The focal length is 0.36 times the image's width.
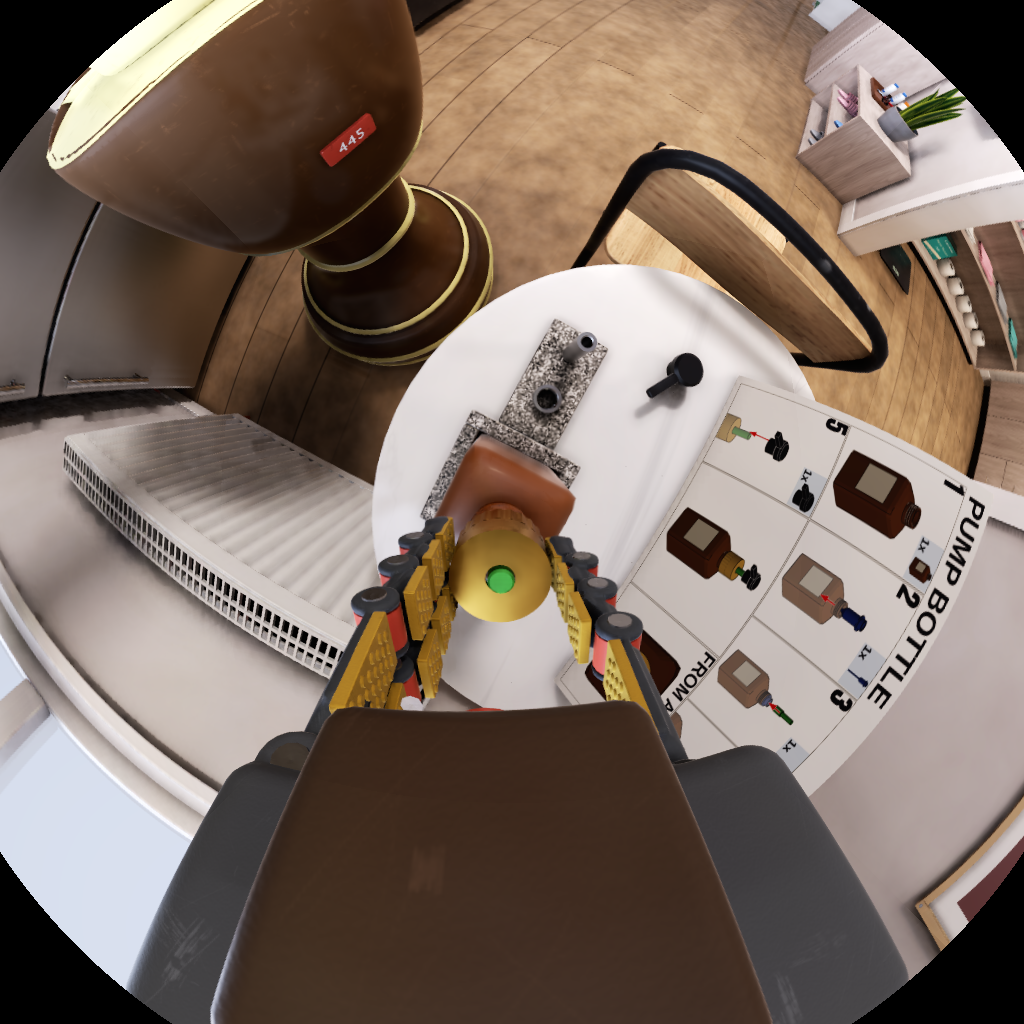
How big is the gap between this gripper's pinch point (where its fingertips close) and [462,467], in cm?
8.6

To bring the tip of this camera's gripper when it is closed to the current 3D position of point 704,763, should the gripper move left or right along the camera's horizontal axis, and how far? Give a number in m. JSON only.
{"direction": "right", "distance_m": 0.033}

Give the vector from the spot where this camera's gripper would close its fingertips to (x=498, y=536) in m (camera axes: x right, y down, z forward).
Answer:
(-0.001, -0.017, -0.010)

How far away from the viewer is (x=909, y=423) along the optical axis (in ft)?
3.508

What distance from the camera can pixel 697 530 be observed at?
13.41 inches

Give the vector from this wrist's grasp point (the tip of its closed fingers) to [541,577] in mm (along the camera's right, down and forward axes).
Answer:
(18, 1, -4)

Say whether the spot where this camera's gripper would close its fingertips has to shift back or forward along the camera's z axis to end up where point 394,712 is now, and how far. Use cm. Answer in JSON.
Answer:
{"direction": "back", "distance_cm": 13.7}

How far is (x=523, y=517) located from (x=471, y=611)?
5.2cm

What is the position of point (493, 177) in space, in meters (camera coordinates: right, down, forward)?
(-0.058, -1.049, 0.827)

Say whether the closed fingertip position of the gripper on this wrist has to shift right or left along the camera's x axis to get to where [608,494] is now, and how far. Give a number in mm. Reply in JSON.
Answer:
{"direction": "right", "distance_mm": 104}

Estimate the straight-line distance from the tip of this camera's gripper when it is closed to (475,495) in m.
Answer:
0.071

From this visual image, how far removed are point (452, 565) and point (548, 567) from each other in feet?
0.138

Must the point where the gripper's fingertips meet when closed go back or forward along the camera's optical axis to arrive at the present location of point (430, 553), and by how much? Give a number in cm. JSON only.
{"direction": "back", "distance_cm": 3.2}

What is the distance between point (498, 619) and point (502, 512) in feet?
0.171

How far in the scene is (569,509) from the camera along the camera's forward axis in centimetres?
23.6

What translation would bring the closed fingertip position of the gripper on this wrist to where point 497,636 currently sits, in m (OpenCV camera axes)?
(-0.012, 0.116, 0.245)

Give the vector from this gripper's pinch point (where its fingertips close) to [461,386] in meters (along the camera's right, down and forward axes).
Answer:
(-0.043, -0.147, 0.171)

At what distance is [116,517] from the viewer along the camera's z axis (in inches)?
13.59

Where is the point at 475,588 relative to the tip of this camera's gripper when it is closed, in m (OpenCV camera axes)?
(-0.011, 0.006, -0.003)

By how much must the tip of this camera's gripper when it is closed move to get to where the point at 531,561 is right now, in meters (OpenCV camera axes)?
(0.013, -0.006, -0.006)
